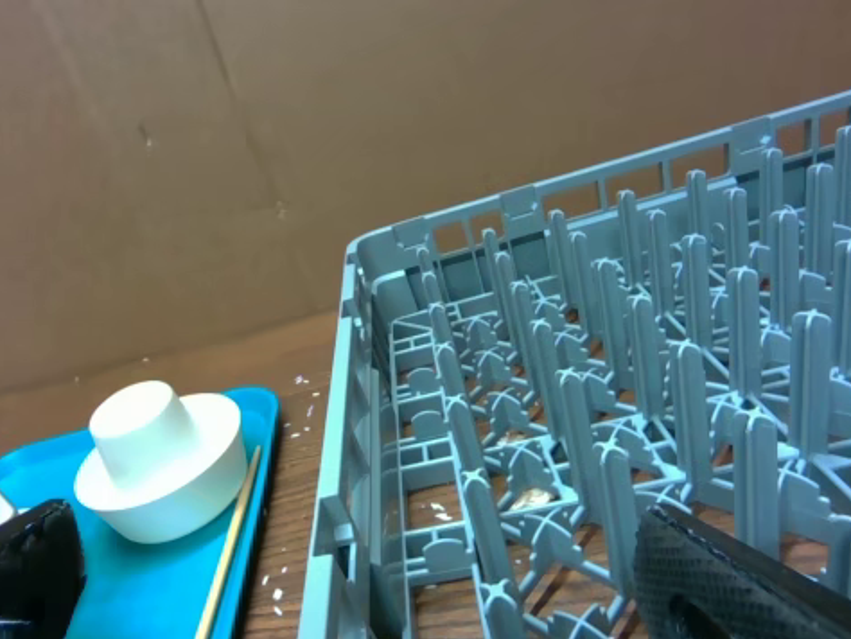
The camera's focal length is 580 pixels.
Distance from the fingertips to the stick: 32.4 centimeters.
